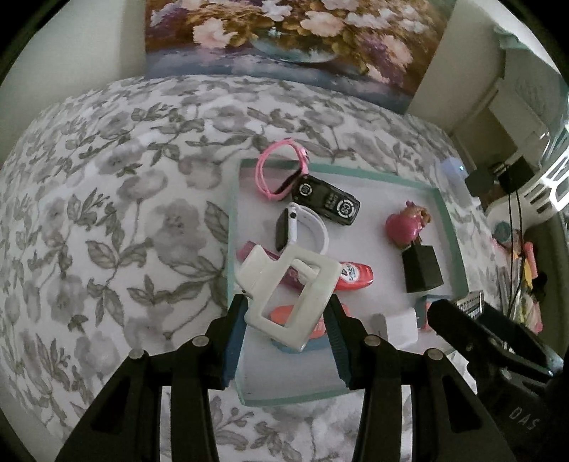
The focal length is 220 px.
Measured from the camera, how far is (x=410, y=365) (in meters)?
0.06

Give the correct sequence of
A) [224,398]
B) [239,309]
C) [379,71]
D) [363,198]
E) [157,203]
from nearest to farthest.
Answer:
1. [239,309]
2. [224,398]
3. [157,203]
4. [363,198]
5. [379,71]

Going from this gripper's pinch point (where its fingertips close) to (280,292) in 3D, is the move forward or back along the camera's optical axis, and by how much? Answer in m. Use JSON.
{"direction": "forward", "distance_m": 0.066}

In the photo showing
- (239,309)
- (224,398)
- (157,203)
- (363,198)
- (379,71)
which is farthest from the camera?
(379,71)

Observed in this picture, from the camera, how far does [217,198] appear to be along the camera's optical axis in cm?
22.4

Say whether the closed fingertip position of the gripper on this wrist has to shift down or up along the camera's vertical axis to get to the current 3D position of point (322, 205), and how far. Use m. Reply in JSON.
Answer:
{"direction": "up", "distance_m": 0.071}

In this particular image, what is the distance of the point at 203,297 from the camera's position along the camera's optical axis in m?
0.18

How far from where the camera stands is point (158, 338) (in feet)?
0.53

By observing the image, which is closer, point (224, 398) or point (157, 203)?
point (224, 398)

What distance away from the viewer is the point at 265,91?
31.7 centimetres

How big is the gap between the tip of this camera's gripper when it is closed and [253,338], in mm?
72

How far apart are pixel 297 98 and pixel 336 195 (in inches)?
9.56

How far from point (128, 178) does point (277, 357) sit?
0.26 m

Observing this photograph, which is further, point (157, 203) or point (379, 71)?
point (379, 71)

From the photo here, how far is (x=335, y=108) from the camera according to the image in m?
0.33

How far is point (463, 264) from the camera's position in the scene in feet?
0.73

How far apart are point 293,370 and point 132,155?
0.32m

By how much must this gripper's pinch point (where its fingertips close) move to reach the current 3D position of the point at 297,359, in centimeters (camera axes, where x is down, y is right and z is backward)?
(6.9, 1.2, -4.7)

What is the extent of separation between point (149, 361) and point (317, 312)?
0.08m

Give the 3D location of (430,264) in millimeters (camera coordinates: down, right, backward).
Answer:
(23, 167, -208)

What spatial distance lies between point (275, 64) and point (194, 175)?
0.29m

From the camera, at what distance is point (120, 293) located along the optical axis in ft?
0.55

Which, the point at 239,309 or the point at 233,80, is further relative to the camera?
the point at 233,80

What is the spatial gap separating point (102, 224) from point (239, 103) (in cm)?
26.6

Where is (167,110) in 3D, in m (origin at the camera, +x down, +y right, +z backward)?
(-0.215, -0.186, -0.266)

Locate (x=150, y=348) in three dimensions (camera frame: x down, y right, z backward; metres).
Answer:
(0.095, -0.122, -0.156)

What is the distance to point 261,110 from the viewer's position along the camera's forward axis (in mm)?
292
